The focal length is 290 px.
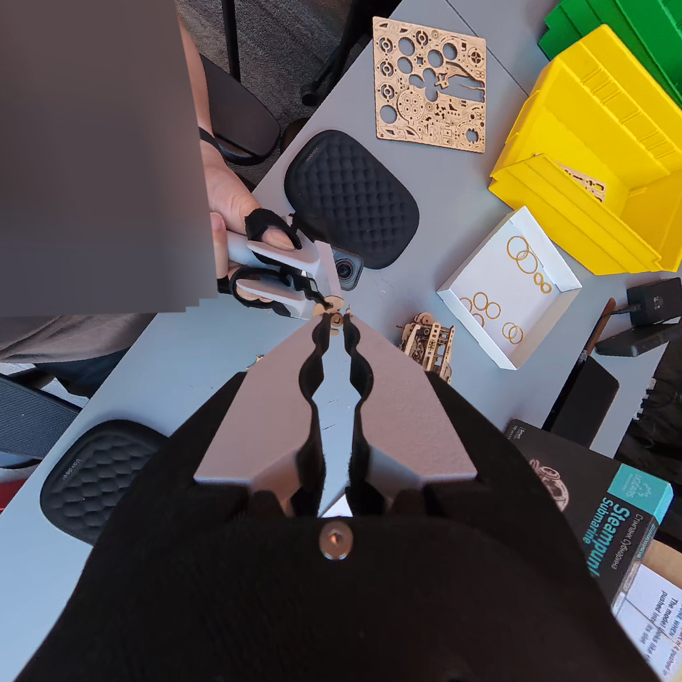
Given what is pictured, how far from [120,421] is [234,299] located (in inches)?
7.33

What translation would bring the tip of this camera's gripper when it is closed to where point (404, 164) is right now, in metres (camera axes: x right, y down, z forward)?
(0.093, -0.242, 0.261)

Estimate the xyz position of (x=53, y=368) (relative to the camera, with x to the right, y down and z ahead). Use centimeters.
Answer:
(-44.3, 4.2, 44.1)

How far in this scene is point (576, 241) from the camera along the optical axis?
0.46 metres

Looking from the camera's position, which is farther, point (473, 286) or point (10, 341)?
point (473, 286)

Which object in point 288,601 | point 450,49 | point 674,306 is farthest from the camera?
point 674,306

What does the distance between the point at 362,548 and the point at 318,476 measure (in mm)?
366

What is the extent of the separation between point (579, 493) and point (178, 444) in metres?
0.47

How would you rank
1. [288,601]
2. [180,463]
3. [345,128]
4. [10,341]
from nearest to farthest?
[288,601], [180,463], [10,341], [345,128]

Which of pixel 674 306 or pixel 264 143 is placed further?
pixel 674 306

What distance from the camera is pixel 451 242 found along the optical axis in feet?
1.43

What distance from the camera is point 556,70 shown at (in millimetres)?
418

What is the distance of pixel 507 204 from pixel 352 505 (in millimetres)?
514

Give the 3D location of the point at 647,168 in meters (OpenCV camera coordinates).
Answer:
(0.522, -0.293, 0.487)

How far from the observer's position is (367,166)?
1.250ft

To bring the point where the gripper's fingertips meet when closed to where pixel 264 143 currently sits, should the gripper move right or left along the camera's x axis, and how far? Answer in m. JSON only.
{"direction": "left", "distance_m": 0.123}

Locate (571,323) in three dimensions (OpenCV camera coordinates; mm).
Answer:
(404, -30, 501)

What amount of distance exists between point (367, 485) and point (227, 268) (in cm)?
30.8

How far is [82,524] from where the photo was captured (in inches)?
11.98

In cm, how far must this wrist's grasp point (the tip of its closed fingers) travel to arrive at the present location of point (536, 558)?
12.0

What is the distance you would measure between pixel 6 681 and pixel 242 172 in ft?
3.96

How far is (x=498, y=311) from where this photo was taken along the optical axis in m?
0.46

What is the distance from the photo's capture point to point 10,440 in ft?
1.31

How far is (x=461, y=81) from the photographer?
0.44m

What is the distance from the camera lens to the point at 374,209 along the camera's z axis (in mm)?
385

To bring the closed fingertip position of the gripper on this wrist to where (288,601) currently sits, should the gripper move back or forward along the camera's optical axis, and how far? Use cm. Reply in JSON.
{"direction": "back", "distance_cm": 11.0}

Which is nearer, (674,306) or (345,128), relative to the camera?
(345,128)
